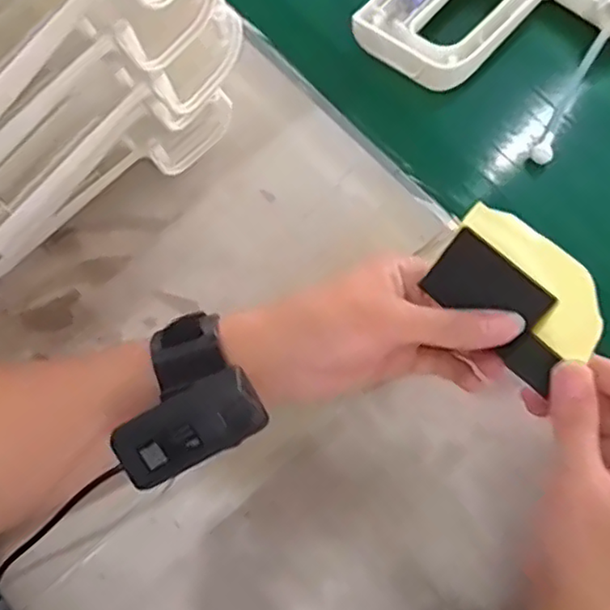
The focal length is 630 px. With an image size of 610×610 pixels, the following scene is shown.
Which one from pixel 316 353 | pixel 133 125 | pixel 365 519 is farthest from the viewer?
pixel 133 125

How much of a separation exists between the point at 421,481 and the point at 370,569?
5.6 cm

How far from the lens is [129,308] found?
0.404 meters

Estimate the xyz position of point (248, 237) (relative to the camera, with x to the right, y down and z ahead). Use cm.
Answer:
(-3.5, -4.3, 41.0)

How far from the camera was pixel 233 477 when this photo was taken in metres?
0.368

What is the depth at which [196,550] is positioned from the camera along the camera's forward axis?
0.359 metres

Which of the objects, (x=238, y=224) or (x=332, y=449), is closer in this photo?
(x=332, y=449)

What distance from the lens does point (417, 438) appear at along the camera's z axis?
372 mm

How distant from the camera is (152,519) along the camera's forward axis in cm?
36.4

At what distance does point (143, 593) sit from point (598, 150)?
657 millimetres

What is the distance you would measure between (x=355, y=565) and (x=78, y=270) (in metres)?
0.249

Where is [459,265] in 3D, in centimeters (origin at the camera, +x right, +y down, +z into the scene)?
(8.1, -2.0, 32.6)

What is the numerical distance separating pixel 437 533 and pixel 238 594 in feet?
0.379

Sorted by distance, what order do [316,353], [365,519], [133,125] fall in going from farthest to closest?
[133,125], [365,519], [316,353]

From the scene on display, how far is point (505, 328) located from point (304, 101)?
22.0 centimetres

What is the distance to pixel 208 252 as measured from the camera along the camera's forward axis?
411 millimetres

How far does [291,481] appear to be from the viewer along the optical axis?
0.364 metres

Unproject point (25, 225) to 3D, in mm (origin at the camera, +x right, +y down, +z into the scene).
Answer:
(-166, -47, 388)

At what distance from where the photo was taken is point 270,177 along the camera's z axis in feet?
1.387

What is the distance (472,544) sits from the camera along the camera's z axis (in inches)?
13.22

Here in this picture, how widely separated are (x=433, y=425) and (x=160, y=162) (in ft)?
0.774

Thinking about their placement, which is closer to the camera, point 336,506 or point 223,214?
point 336,506

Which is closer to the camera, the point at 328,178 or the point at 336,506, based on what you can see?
the point at 336,506
